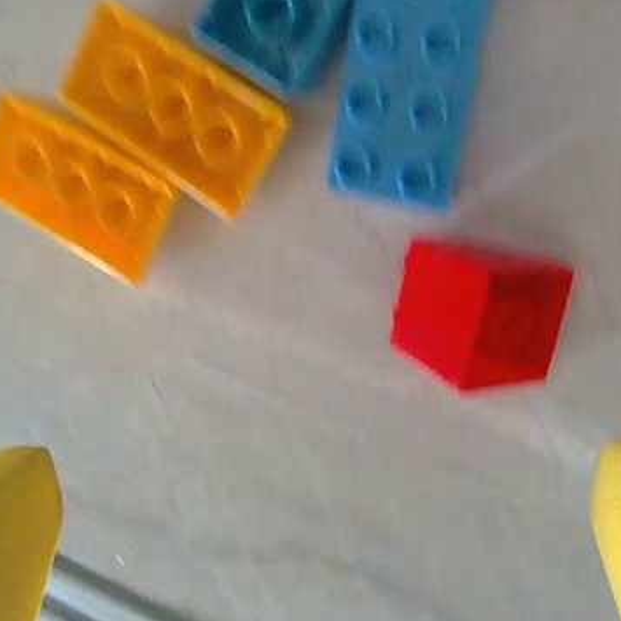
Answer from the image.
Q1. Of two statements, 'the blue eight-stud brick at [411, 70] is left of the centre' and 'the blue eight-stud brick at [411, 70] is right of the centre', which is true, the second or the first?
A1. the second

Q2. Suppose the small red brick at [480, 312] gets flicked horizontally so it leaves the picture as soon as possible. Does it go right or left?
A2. right

